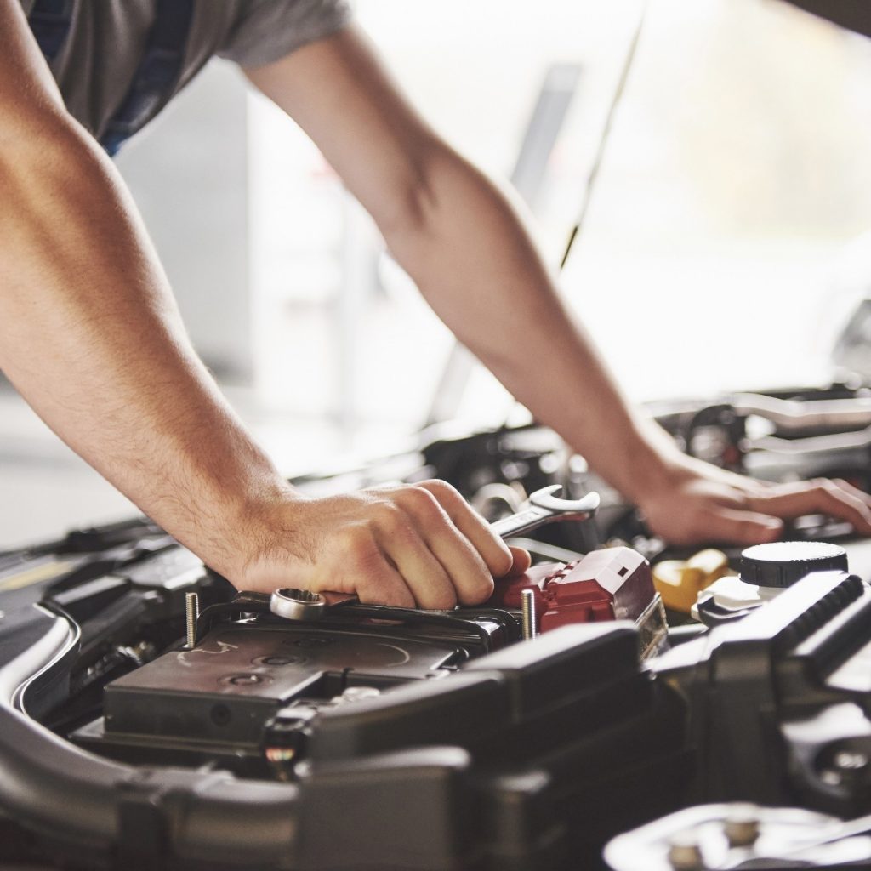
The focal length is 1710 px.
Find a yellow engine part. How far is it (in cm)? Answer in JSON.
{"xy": [689, 577], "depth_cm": 108.5}
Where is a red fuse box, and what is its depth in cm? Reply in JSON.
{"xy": [583, 589], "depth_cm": 87.9}
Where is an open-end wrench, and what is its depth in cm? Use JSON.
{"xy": [502, 529], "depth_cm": 98.2}
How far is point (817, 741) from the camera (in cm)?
72.7
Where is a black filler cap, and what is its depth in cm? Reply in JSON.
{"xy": [789, 561], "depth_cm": 90.4}
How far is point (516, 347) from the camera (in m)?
1.371
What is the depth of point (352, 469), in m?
1.395
